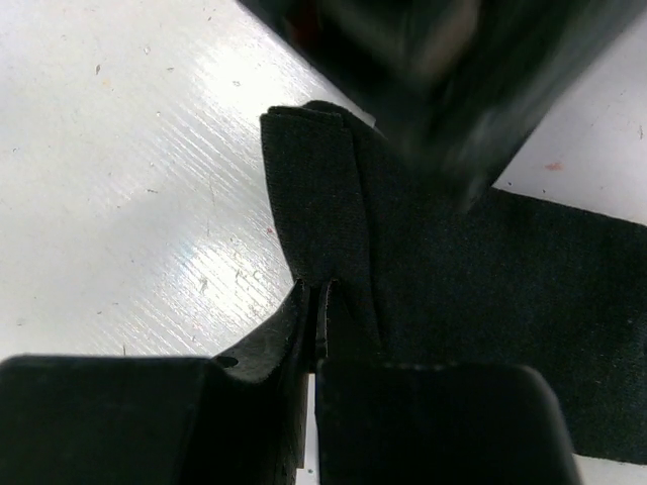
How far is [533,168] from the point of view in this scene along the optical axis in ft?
0.521

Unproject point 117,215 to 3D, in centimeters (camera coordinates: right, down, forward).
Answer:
(-9.4, -1.1, 17.3)

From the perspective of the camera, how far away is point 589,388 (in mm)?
148

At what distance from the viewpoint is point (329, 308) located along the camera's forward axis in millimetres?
112

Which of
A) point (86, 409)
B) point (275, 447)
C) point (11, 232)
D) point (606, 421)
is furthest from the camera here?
point (11, 232)

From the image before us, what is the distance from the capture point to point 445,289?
15.4 cm

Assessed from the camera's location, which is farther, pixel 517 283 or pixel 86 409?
pixel 517 283

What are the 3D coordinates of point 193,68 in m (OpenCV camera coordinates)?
(-0.061, -0.076, 0.173)

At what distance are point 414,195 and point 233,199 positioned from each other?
76mm

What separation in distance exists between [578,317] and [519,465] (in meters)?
0.144

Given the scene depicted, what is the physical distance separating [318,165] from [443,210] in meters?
0.052

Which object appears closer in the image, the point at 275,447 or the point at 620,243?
the point at 275,447

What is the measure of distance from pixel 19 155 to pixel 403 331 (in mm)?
187

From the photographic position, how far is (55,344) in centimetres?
17.4

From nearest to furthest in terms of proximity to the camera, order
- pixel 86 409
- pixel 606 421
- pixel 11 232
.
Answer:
pixel 86 409
pixel 606 421
pixel 11 232

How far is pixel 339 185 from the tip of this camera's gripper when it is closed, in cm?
4.1

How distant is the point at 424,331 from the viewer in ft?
0.506

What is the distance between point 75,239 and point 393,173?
0.142 meters

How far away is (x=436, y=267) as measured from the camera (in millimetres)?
155

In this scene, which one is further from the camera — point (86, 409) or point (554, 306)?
point (554, 306)

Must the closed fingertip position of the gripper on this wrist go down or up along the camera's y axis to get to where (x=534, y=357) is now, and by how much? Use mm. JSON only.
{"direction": "down", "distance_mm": 26}

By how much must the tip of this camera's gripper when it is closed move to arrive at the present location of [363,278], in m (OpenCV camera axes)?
(0.017, -0.004, 0.002)

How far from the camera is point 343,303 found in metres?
0.118

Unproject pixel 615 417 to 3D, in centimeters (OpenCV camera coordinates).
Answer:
(10.6, 6.6, 14.7)

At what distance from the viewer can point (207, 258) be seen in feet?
0.555

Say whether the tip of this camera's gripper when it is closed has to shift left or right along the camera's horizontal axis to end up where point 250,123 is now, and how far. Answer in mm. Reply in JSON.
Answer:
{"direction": "left", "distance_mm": 30}

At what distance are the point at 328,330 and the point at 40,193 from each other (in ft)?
0.525
